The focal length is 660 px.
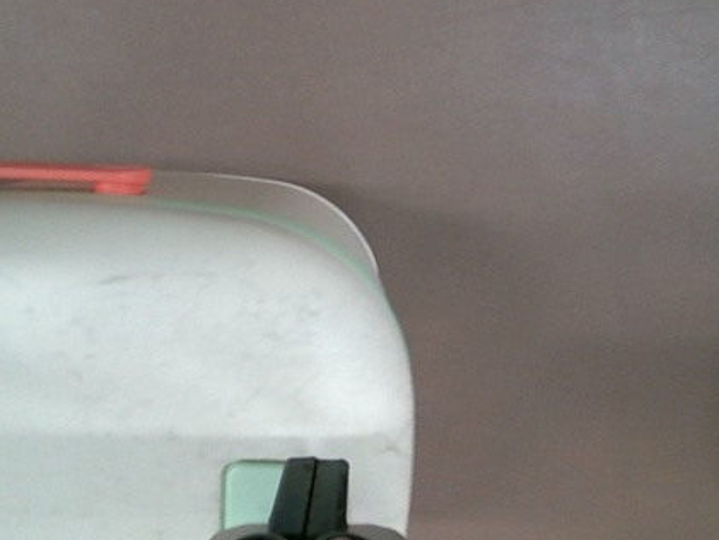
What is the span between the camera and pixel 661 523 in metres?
0.389

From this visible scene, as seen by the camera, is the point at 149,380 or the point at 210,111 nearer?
the point at 149,380

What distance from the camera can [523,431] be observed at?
0.375m

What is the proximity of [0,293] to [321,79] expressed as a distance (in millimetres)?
202

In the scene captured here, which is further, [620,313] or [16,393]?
[620,313]

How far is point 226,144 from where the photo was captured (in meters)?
0.337

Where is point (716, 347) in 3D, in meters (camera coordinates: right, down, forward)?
(0.199, 0.043, 0.366)

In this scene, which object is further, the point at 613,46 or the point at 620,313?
the point at 620,313

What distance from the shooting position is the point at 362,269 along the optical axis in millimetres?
199

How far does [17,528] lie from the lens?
0.622 feet

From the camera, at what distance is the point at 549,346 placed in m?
0.365

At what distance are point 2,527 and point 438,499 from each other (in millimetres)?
252

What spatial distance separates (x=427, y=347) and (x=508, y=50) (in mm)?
162

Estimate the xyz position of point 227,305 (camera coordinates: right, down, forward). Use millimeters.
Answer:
(-35, 9, 177)

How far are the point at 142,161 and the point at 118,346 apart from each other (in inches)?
7.26

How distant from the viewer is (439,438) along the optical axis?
376mm

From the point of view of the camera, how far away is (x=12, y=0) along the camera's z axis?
320 mm

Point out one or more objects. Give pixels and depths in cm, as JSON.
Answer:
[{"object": "small mint-green button", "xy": [257, 487], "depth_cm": 18.7}]
